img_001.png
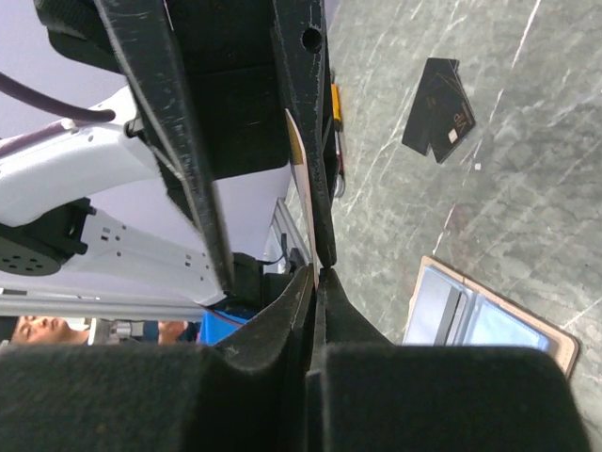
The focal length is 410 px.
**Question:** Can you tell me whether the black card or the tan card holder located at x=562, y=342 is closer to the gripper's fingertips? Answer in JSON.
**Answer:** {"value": "tan card holder"}

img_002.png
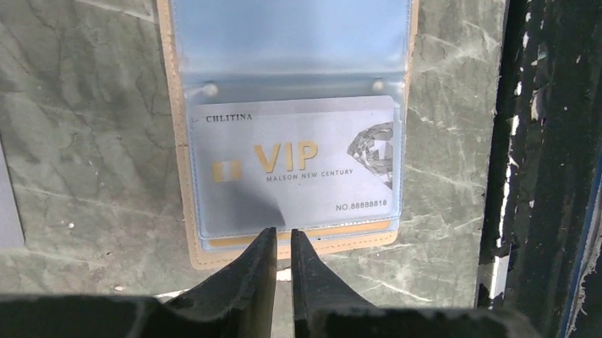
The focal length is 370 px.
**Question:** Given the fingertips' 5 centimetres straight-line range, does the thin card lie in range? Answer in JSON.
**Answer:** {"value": true}

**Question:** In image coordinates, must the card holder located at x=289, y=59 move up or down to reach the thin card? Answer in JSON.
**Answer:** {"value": "down"}

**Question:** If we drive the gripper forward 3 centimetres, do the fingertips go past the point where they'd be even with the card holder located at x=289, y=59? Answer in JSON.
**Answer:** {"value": false}

